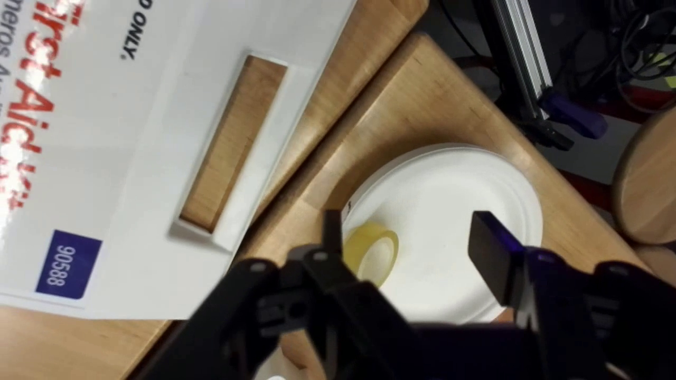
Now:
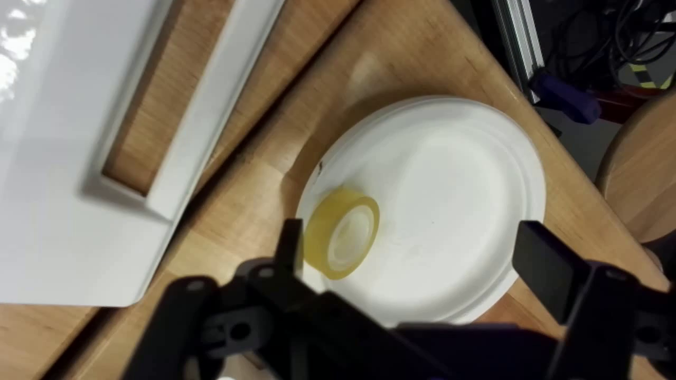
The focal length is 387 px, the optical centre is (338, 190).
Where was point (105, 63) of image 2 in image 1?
[189, 142]
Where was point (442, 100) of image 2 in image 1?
[449, 148]
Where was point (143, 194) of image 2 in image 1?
[210, 231]
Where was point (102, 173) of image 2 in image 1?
[179, 217]
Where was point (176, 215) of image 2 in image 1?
[235, 246]
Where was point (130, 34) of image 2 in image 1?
[207, 120]
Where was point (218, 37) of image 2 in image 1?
[267, 108]
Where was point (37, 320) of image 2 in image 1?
[127, 329]
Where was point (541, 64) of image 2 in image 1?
[549, 84]
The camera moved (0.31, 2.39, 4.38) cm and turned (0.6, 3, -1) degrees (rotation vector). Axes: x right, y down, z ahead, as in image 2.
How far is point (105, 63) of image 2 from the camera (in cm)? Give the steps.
Match in image 1: (189, 142)
Lens distortion: small
Without the rotation = (189, 142) rotated by (-0.6, -3, 1) degrees = (166, 142)
Parallax in y = 142 - 63 = 79 px
Pixels from centre = 142 - 190 = -48 px
Depth = (focal length · move down - pixels from centre · move ahead) / parallax = (387 · 2.39 - (-48) · 4.38) / 79 = (924.93 - (-210.24)) / 79 = 1135.17 / 79 = 14.4 cm
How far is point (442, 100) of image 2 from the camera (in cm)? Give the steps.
Match in image 1: (449, 148)
Lens distortion: small
Without the rotation = (449, 148) rotated by (-0.6, -3, 1) degrees = (428, 154)
Parallax in y = 154 - 100 = 54 px
Pixels from centre = 154 - 190 = -36 px
Depth = (focal length · move down - pixels from centre · move ahead) / parallax = (387 · 2.39 - (-36) · 4.38) / 54 = (924.93 - (-157.68)) / 54 = 1082.61 / 54 = 20.0 cm
